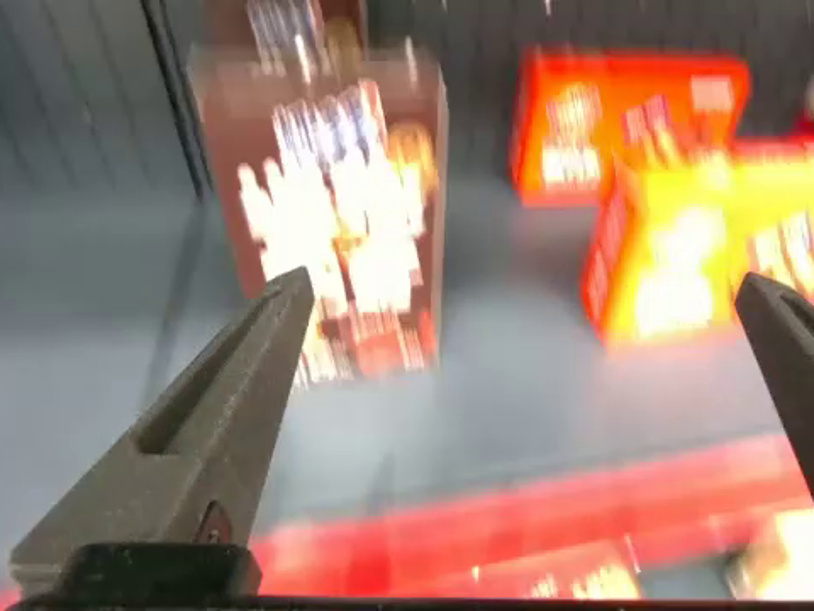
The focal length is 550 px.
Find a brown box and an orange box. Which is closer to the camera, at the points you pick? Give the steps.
Brown box: at (328, 179), depth ≈ 24.9 cm
Orange box: at (596, 99), depth ≈ 43.3 cm
Depths: 24.9 < 43.3
Answer: brown box
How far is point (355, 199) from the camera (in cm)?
26.1
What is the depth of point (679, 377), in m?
0.318
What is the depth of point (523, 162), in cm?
45.4
